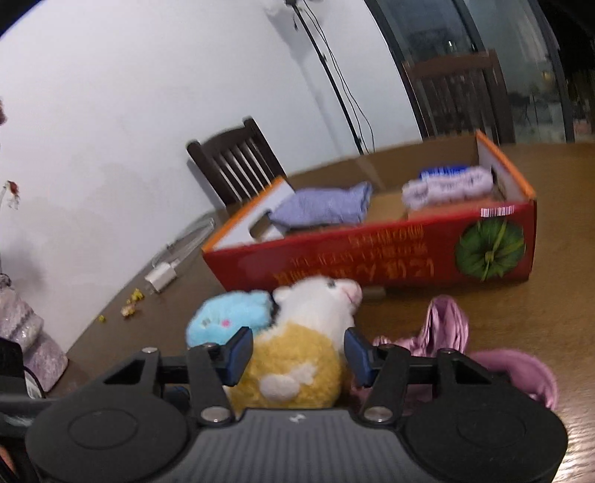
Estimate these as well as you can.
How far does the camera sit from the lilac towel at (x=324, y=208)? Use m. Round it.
0.37m.

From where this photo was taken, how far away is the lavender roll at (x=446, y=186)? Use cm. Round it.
24cm.

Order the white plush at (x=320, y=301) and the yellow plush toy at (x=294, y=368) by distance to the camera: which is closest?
The yellow plush toy.

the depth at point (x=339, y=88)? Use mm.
1456mm.

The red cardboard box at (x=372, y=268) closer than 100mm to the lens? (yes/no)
No.

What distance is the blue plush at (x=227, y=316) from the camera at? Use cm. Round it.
24cm.

